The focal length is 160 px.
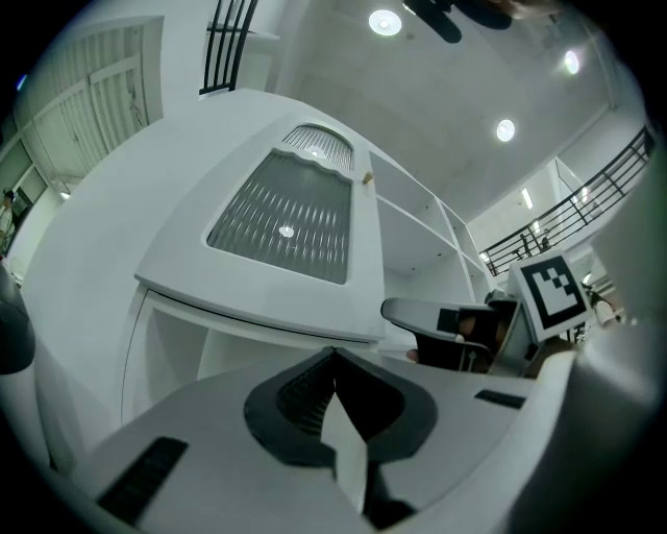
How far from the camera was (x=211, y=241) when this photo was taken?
0.492 feet

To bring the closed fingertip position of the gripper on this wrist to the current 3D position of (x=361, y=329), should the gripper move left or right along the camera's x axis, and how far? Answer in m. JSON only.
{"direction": "right", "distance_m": 0.025}

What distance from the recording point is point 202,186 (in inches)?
6.39

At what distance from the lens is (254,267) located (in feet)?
0.507

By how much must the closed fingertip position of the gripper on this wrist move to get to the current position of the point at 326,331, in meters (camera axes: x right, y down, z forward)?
(-0.014, 0.014, 0.052)

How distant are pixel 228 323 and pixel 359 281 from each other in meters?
0.158

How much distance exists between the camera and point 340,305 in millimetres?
178

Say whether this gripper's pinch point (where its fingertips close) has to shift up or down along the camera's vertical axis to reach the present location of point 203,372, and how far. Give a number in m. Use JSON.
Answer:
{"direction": "down", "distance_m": 0.177}

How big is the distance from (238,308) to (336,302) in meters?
0.103

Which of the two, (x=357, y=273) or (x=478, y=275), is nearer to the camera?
(x=357, y=273)

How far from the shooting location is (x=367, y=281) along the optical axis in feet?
0.688

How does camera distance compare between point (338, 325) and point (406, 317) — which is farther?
point (338, 325)

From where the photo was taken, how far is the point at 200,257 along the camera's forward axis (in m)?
0.133

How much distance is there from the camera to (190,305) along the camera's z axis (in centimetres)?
12.3

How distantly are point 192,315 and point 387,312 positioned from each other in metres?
0.198

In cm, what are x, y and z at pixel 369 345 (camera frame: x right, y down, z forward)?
(4.7, 9.9, 18.7)

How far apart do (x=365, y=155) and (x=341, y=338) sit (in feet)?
1.607

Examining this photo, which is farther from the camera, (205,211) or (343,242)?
(343,242)

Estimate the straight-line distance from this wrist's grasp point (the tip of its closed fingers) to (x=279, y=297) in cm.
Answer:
7.9

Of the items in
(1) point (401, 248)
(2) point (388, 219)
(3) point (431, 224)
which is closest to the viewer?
(2) point (388, 219)

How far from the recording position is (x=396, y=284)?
597mm

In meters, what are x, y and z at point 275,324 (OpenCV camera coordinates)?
(-0.057, 0.056, 0.146)

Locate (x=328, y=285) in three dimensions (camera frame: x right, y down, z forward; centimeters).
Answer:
(-0.5, 2.0, 18.3)

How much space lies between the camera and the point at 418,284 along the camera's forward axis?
0.589 m

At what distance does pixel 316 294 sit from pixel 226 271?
0.097 m

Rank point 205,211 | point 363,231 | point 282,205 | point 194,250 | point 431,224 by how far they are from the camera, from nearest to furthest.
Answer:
point 194,250
point 205,211
point 282,205
point 363,231
point 431,224

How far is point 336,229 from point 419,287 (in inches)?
19.68
